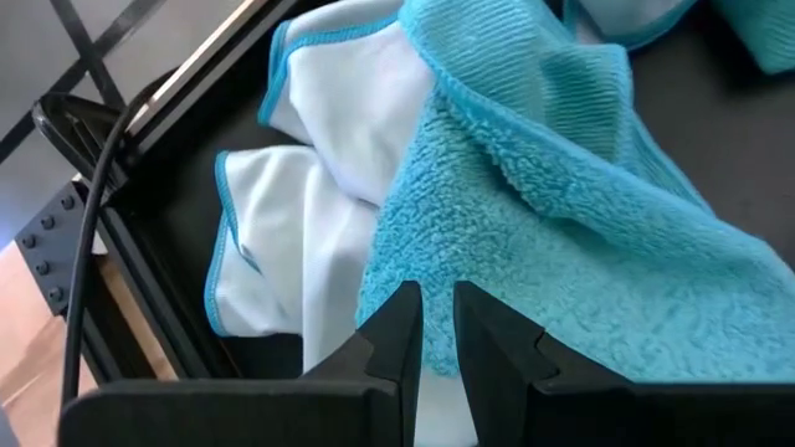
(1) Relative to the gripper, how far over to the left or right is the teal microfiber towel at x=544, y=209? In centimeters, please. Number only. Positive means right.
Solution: 3.8
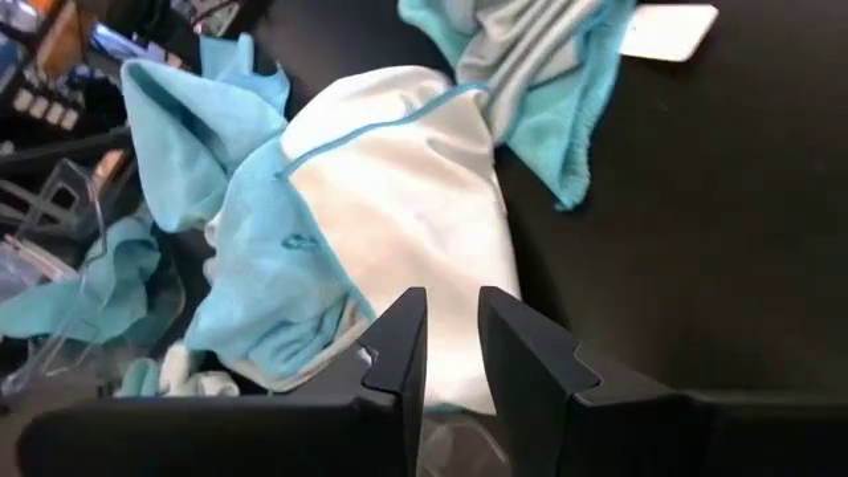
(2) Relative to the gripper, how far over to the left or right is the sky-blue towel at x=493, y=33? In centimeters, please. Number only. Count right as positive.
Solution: 3.6
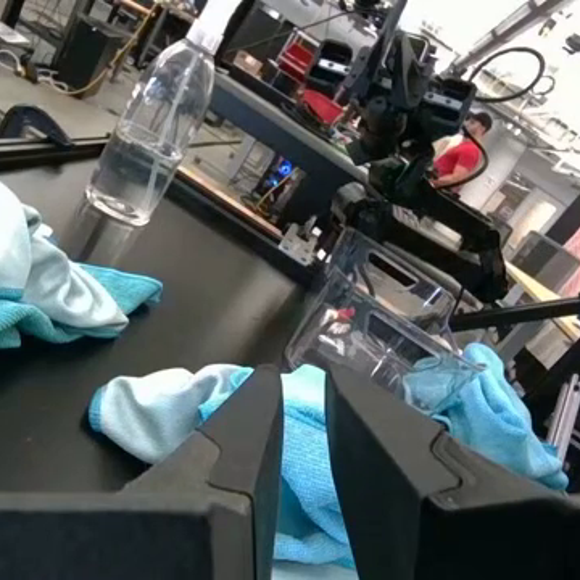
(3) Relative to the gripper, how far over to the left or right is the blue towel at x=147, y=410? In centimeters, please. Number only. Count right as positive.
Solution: -7.4
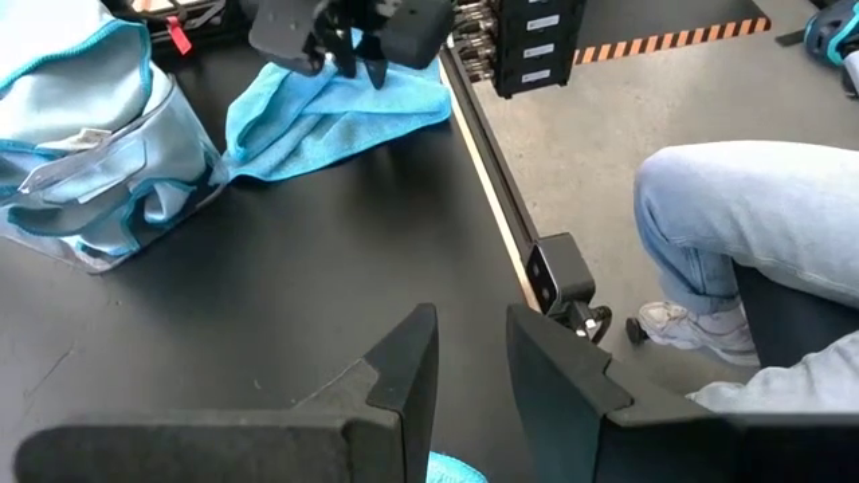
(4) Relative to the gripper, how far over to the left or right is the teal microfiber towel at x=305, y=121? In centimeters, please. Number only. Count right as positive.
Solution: -13.5
